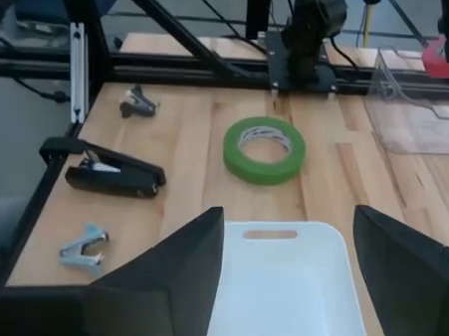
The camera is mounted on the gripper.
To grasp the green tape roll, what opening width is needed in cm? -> Something like 11.7 cm.
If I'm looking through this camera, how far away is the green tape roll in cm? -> I'd say 44.3 cm.
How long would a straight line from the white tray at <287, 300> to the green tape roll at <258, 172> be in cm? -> Approximately 16.9 cm.
